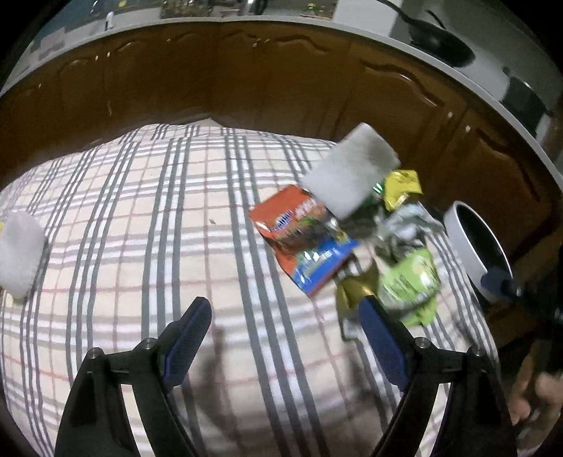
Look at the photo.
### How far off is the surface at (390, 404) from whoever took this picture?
14.4 centimetres.

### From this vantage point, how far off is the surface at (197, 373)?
14.2 centimetres.

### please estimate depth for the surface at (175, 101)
92.7 centimetres.

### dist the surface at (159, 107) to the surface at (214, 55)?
41.6 centimetres.

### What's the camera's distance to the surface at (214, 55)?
82.4 centimetres.

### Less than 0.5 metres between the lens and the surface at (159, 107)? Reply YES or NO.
NO.

